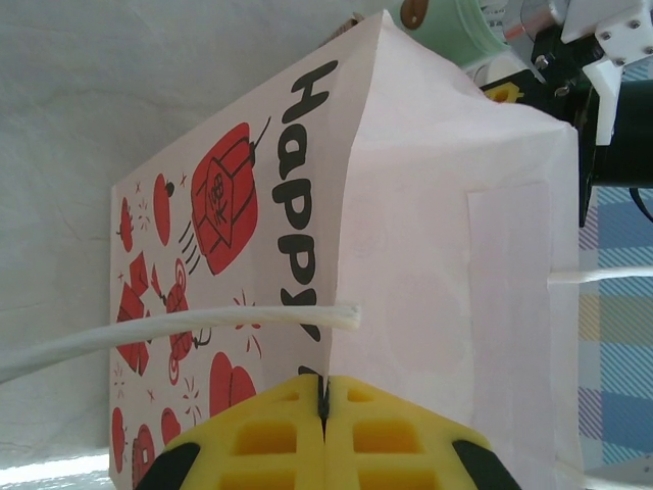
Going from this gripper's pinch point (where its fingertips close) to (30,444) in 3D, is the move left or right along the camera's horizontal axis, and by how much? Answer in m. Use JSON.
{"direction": "left", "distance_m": 0.202}

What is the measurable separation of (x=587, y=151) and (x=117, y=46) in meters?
0.35

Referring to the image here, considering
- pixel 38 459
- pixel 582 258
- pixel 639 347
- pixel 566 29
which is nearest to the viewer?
pixel 566 29

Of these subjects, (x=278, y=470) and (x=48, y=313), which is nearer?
(x=278, y=470)

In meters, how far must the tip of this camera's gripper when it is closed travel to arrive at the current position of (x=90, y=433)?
0.29

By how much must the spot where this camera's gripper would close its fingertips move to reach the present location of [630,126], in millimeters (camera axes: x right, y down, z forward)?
(153, -95, 105)

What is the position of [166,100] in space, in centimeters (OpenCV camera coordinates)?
(-13.5, -12.8, 34.9)

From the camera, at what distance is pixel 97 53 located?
31.7cm

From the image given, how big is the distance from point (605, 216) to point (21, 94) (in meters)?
0.91

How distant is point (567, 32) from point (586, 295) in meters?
0.76

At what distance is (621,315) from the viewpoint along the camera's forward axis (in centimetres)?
72.3

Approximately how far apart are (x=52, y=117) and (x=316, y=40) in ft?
0.96

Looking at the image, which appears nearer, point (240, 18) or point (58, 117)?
point (58, 117)

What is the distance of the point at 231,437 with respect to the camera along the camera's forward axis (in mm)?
66

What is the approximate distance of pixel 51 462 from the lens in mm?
281

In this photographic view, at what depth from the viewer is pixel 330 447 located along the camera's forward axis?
0.06m

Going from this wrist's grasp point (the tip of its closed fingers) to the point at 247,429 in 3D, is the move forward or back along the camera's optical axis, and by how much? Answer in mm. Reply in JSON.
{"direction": "back", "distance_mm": 24}

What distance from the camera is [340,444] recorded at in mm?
62

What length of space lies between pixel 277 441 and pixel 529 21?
0.620 ft

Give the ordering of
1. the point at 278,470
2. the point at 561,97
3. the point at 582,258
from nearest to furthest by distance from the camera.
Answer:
the point at 278,470
the point at 561,97
the point at 582,258

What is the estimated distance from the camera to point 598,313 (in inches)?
29.61

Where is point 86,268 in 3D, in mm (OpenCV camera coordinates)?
(-178, 17, 302)

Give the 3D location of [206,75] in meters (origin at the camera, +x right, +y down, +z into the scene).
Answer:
(-0.107, -0.161, 0.373)

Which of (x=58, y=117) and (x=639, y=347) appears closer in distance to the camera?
(x=58, y=117)

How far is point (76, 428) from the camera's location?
0.955ft

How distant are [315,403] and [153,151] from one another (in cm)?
31.8

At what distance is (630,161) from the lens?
202mm
